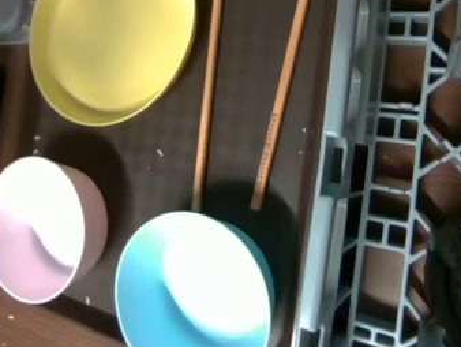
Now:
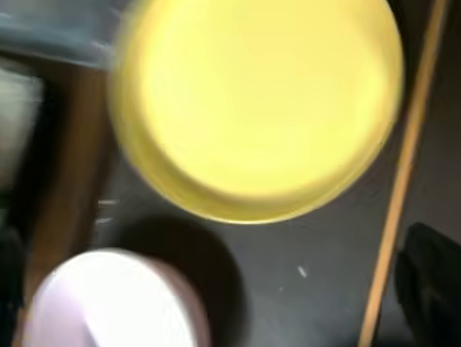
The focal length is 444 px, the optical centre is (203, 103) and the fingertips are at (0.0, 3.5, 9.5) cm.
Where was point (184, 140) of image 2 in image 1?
[78, 78]
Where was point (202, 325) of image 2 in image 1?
[98, 202]
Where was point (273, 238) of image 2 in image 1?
[139, 132]
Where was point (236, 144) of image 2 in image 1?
[111, 73]
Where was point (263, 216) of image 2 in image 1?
[127, 115]
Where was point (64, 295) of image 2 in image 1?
[4, 199]
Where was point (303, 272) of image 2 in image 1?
[160, 152]
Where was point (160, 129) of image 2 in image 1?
[63, 75]
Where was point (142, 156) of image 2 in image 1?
[55, 96]
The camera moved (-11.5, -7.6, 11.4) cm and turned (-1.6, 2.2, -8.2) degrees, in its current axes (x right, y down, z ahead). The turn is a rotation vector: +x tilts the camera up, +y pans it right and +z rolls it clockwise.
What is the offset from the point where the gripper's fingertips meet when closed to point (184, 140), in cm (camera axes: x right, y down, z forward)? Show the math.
Same point in image 1: (78, 78)
Lens distortion: small
Without the rotation = (78, 78) rotated by (1.6, -2.2, 8.2) degrees = (65, 46)
Disparity in x = 65 − 184 = -119 px
Pixels from centre = 65 − 203 = -138 px
Depth = (focal length × move right − pixels from centre × move ahead) / disparity = (444 × (-11.5) − (-138) × 11.4) / (-119) = (-5106 − (-1573.2)) / (-119) = -3532.8 / (-119) = 29.7 cm
Right of the camera = (x − centre x) × depth / focal length = (184 − 203) × 29.7 / 444 = -1.3 cm
Down from the camera = (y − centre y) × depth / focal length = (140 − 103) × 29.7 / 444 = 2.5 cm
Offset = (right, down, depth) − fingertips = (-1.3, 2.5, 29.7) − (0.0, 3.5, 9.5) = (-1.3, -1.0, 20.2) cm
Between the fingers? no
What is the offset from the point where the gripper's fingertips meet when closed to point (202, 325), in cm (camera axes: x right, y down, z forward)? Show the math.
Same point in image 1: (98, 202)
Lens distortion: small
Without the rotation = (98, 202) rotated by (1.6, -2.2, 8.2) degrees = (68, 173)
Disparity in y = 173 − 325 = -152 px
Pixels from centre = 173 − 103 = 70 px
Depth = (focal length × move down − pixels from centre × move ahead) / disparity = (444 × (-7.6) − 70 × 11.4) / (-152) = (-3374.4 − 798) / (-152) = -4172.4 / (-152) = 27.4 cm
Right of the camera = (x − centre x) × depth / focal length = (202 − 203) × 27.4 / 444 = -0.1 cm
Down from the camera = (y − centre y) × depth / focal length = (325 − 103) × 27.4 / 444 = 13.7 cm
Offset = (right, down, depth) − fingertips = (-0.1, 13.7, 27.4) − (0.0, 3.5, 9.5) = (-0.1, 10.2, 17.9) cm
Between the fingers? no
